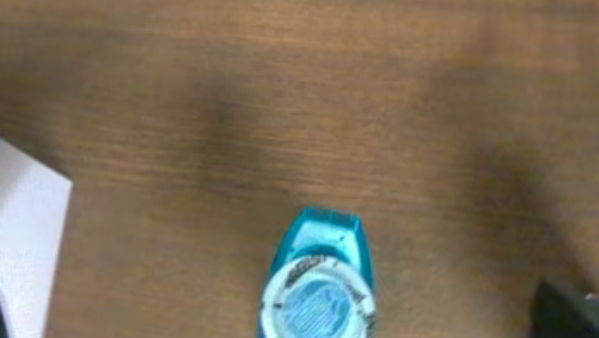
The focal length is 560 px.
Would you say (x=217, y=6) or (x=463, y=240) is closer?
(x=463, y=240)

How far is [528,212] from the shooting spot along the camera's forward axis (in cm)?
34.1

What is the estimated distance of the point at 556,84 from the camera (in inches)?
14.17

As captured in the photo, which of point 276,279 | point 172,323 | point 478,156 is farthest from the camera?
point 478,156

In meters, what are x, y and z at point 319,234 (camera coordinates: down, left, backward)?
(0.023, -0.007, -0.209)

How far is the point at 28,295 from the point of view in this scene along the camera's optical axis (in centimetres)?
29.9

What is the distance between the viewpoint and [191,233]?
1.104 ft

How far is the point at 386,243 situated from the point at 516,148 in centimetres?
9.8

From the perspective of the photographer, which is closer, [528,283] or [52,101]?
[528,283]

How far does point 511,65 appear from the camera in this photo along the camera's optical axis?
0.363 meters

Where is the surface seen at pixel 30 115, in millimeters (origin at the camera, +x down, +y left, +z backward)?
(-35, 177, -353)

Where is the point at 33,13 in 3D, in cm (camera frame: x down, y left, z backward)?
(-10.9, 18.7, -37.1)

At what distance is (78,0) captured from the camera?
37.4 cm

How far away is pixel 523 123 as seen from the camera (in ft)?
1.159

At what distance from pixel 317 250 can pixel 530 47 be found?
238mm

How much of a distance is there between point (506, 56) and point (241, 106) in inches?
6.75

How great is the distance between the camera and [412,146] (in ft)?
1.146

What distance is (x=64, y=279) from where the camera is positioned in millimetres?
330

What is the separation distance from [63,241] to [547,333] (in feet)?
0.993

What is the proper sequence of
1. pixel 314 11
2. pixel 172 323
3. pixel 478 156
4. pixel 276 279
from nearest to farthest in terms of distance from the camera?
pixel 276 279 < pixel 172 323 < pixel 478 156 < pixel 314 11

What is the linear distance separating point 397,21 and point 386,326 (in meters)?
0.189

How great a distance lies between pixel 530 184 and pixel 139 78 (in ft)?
0.820

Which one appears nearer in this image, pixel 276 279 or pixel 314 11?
pixel 276 279
